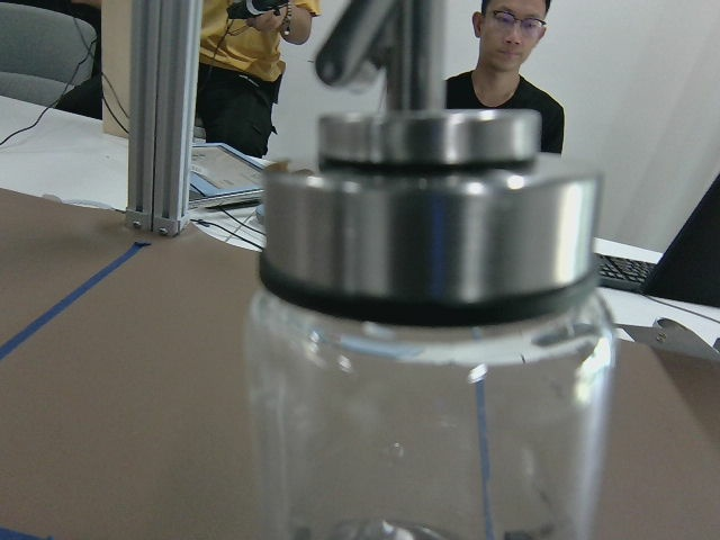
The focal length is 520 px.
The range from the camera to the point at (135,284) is 52.6 cm.
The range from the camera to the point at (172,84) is 54.2 cm.
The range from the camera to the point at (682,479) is 43.2 cm.
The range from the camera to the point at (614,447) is 45.2 cm.
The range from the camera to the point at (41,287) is 49.1 cm.
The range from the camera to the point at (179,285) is 53.9 cm.
